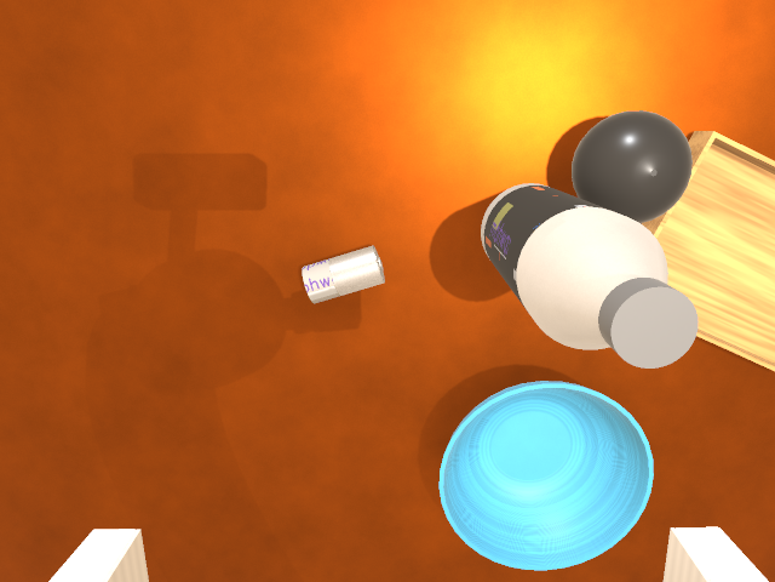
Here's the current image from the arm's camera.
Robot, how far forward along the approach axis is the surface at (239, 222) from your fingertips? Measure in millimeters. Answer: Roughly 307 millimeters.
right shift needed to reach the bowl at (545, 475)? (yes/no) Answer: Yes
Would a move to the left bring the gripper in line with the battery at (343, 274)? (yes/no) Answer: Yes
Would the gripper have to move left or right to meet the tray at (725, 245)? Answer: My answer: right.
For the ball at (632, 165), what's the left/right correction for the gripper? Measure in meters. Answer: It comes to 0.127 meters right.
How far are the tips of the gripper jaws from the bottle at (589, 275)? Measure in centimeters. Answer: 16.0 centimeters from the fingertips.
